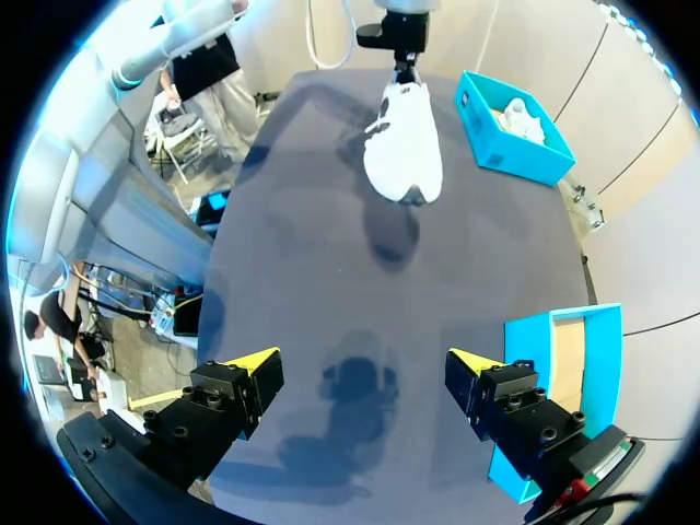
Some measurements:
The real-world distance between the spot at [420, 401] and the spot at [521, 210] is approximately 51.5 centimetres.
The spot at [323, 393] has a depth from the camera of 36.7 centimetres.
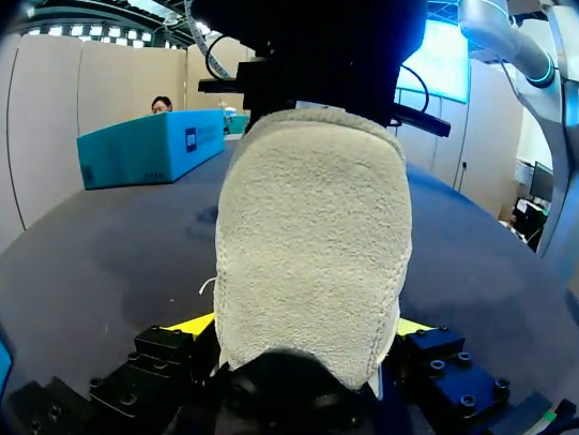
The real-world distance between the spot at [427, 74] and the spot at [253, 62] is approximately 176.0 centimetres.
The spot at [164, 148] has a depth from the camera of 37.0 centimetres.
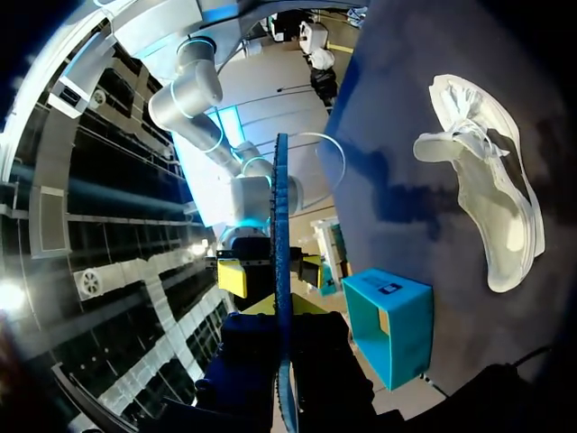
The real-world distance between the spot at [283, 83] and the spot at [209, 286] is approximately 587.8 centimetres.
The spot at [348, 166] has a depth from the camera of 69.2 centimetres.
